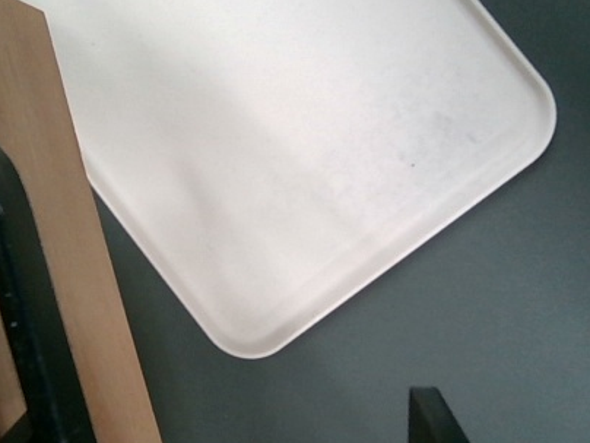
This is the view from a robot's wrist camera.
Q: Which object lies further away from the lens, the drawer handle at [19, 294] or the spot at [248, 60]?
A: spot at [248, 60]
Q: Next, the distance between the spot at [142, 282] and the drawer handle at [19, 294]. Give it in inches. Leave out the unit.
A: 11.6
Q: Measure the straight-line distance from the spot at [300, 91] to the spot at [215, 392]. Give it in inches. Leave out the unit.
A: 8.7
